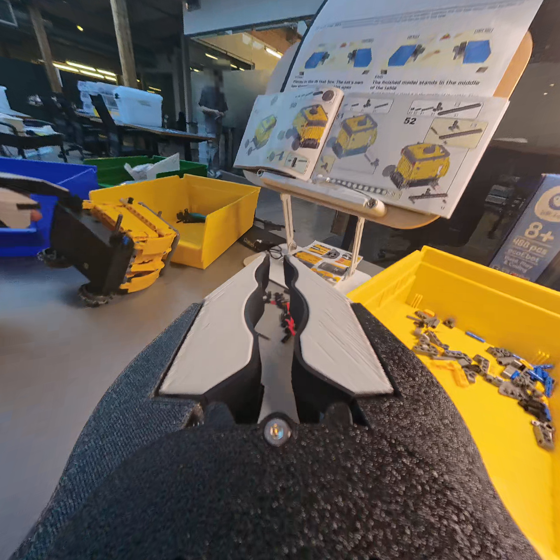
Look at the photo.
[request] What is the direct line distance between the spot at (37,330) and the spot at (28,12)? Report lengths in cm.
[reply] Roughly 810.5 centimeters
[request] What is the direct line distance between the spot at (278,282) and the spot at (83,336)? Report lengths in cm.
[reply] Roughly 26.8 centimeters
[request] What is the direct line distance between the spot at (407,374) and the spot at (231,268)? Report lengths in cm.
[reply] Roughly 39.4 centimeters
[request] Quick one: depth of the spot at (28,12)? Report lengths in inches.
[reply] Roughly 177.7 inches
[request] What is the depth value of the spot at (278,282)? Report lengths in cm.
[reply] Roughly 40.9 centimeters
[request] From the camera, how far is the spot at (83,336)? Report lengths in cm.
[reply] Roughly 26.6 centimeters
